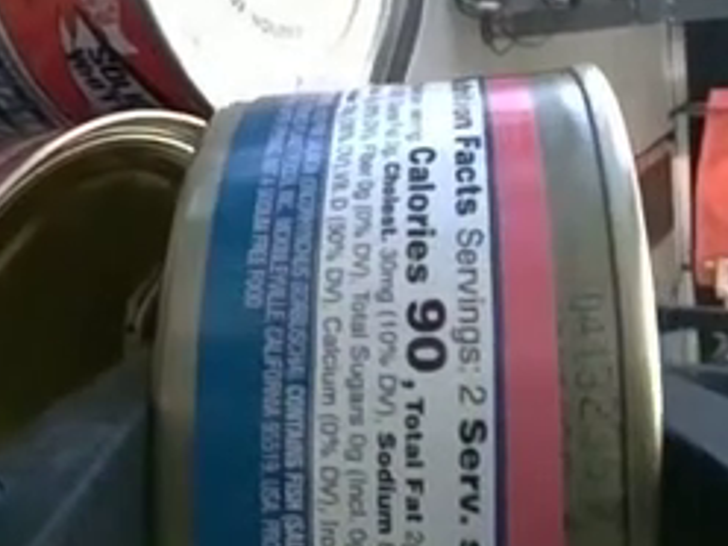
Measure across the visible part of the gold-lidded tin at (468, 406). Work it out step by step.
True size ≈ 4.3 cm
Endpoints: (157, 406), (659, 406)
Size in the image = 659 - 157 = 502 px
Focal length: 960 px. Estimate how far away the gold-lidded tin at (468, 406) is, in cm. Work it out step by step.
Depth = focal length · true size / size in the image = 960 · 4.3 / 502 = 8.2 cm
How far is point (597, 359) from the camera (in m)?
0.081
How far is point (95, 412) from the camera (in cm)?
8.3
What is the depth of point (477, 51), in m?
2.881
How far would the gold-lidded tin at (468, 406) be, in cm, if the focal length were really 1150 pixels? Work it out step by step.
Depth = focal length · true size / size in the image = 1150 · 4.3 / 502 = 9.9 cm
